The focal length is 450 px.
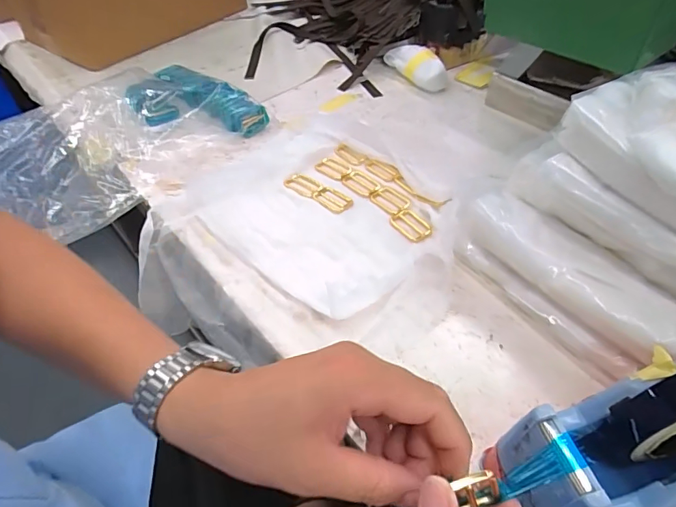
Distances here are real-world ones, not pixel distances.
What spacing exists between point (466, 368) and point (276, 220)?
9.83 inches

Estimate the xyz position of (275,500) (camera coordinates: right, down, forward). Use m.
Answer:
(-0.070, 0.276, 0.501)

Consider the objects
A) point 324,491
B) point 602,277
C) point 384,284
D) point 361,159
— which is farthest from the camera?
point 361,159

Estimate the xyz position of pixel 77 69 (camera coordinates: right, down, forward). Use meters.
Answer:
(-0.460, -0.324, 0.789)

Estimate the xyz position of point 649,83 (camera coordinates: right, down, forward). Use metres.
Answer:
(0.224, -0.122, 0.322)

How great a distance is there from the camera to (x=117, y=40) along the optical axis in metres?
0.871

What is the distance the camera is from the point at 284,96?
710 mm

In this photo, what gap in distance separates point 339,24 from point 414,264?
61.0 cm

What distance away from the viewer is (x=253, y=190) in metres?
0.521

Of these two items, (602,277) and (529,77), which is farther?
(529,77)

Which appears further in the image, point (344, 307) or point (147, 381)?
point (344, 307)

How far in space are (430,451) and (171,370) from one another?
0.163m

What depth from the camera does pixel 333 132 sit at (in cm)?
59.5

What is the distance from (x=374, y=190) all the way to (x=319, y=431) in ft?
1.145

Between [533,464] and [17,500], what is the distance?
10.55 inches

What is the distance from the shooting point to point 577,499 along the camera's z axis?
0.752ft

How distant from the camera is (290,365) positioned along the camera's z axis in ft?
0.830

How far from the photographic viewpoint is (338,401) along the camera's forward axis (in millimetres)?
230

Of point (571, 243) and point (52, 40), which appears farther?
point (52, 40)

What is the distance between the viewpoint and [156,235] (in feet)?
1.658

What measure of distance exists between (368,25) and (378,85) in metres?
0.183

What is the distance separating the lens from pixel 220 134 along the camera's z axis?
61.0 centimetres

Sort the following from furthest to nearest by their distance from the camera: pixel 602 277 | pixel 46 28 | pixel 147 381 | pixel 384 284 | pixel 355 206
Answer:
pixel 46 28
pixel 355 206
pixel 384 284
pixel 602 277
pixel 147 381
